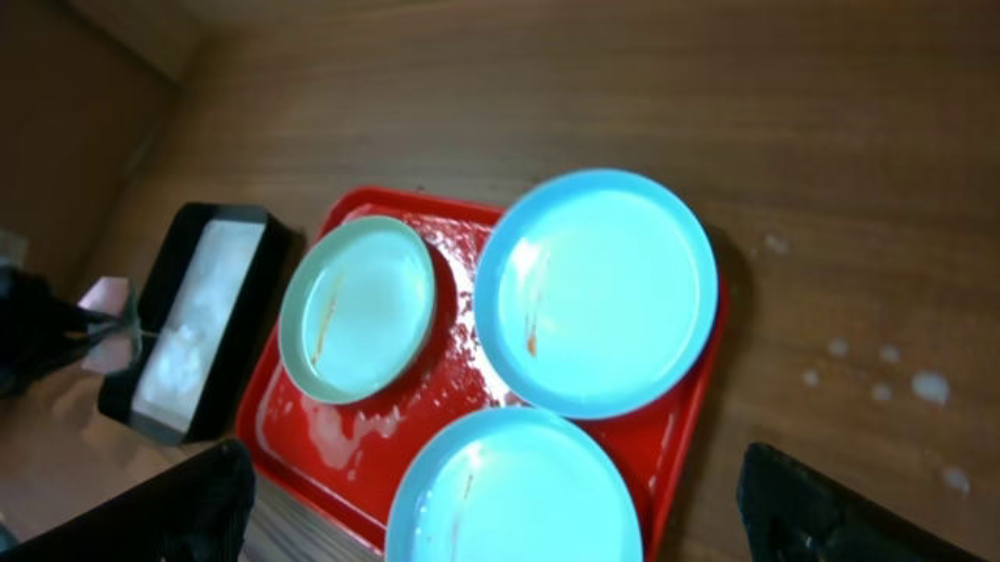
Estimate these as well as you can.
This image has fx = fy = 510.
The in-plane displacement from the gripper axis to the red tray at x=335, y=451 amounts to 14.7 centimeters to the left and 26.0 centimeters down.
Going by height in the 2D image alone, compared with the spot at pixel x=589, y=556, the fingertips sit higher.
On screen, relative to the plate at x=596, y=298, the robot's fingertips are lower.
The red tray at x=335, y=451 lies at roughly 45.6 centimeters from the camera.
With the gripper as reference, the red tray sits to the left.
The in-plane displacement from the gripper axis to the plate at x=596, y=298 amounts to 7.5 centimeters to the right and 10.5 centimeters down.
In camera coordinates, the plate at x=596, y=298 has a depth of 39.0 centimeters.
